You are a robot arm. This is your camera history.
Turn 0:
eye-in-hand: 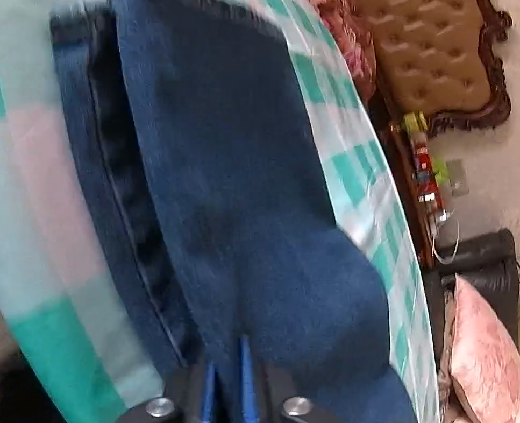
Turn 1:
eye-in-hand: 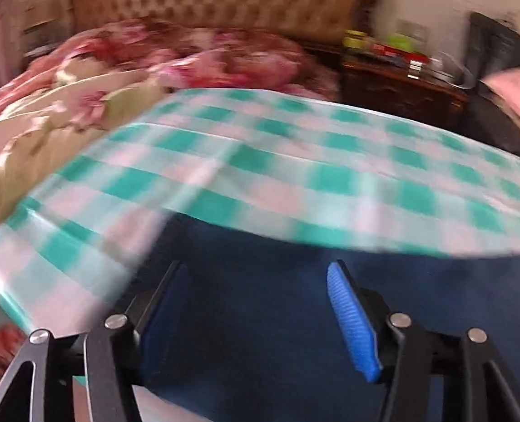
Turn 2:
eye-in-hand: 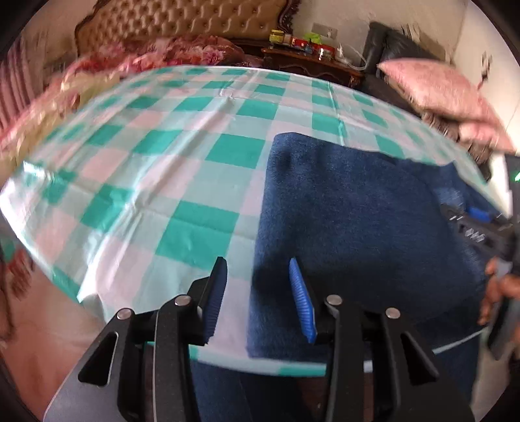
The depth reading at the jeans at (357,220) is 165 millimeters.
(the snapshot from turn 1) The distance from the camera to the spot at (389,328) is 70 millimeters.
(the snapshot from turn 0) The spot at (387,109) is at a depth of 1375 millimeters.
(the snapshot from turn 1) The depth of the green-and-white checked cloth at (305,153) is 412 millimeters.
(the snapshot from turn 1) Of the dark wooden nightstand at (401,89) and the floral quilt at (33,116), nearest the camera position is the floral quilt.
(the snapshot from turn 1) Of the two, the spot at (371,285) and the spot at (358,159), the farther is the spot at (358,159).
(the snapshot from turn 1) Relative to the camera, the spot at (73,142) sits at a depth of 434 millimeters.
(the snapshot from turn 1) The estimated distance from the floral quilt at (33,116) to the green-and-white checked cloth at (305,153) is 621 millimeters.
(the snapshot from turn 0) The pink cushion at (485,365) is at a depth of 836 millimeters.
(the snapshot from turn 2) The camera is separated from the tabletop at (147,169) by 201 millimeters.
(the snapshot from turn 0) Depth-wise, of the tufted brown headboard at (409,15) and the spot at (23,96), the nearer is the spot at (23,96).
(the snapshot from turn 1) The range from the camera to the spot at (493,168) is 408 millimeters.
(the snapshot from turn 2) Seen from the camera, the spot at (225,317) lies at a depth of 125 millimeters.
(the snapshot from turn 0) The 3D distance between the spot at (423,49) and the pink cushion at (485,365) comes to 1291 millimeters.
